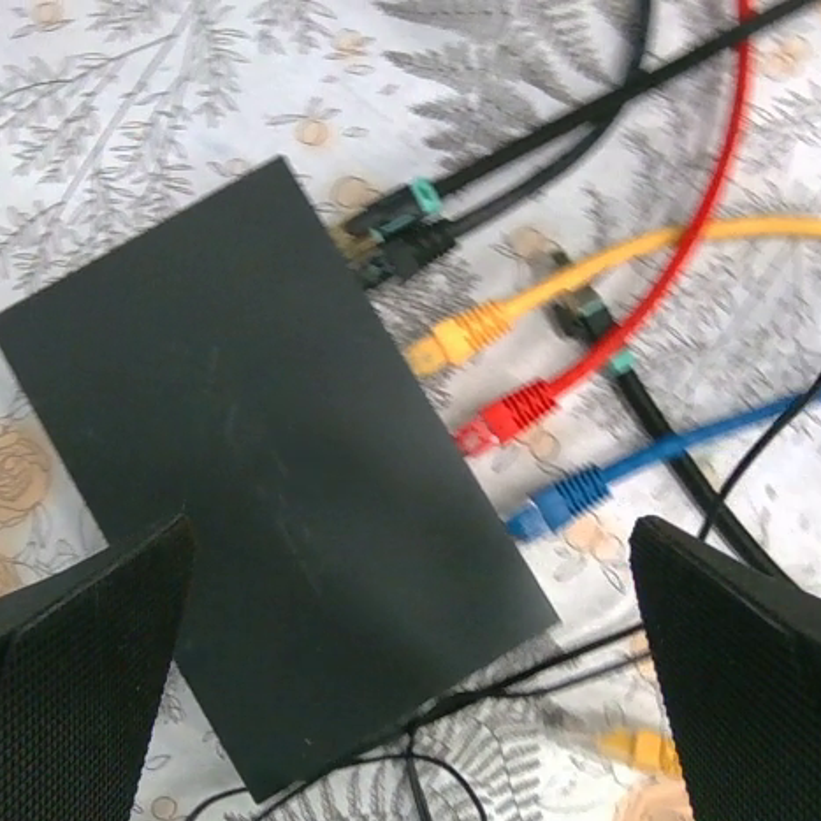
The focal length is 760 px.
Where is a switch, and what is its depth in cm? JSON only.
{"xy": [275, 457], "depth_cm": 21.5}
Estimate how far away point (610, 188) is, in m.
0.249
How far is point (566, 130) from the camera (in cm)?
23.1
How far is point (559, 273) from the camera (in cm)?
24.7
